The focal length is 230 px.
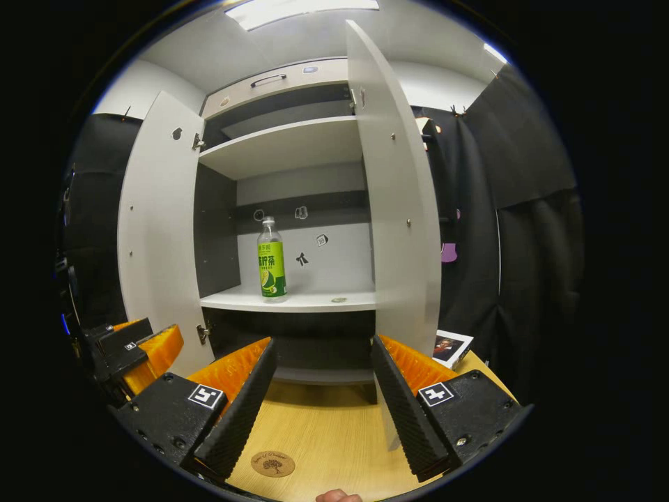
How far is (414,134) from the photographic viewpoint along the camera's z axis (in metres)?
0.155

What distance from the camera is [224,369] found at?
0.091 meters

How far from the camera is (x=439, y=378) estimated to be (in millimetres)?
83

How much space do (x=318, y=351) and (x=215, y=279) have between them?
0.409 m

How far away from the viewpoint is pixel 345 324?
74.3 cm

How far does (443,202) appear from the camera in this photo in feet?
3.073

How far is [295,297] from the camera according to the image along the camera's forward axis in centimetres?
54.5

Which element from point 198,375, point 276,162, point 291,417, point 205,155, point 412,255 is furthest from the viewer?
point 276,162

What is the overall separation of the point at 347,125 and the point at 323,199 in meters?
0.330

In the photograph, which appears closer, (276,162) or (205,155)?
(205,155)

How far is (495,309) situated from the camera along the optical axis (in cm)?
94.8

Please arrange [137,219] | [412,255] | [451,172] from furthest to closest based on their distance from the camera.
[451,172] > [137,219] > [412,255]

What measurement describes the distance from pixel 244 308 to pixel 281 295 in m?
0.103

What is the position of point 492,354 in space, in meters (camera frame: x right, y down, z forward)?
(0.973, 0.691, 0.920)

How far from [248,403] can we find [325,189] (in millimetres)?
726

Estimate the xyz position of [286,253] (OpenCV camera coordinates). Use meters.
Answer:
(-0.167, 0.009, 0.759)

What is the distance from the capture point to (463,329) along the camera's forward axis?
97.8 centimetres

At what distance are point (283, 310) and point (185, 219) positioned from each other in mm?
380

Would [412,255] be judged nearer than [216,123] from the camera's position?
Yes

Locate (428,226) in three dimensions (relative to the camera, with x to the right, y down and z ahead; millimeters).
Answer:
(73, -22, 160)

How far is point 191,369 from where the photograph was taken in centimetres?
41.5

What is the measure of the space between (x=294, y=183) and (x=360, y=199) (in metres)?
0.245

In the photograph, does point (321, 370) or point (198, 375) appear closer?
point (198, 375)
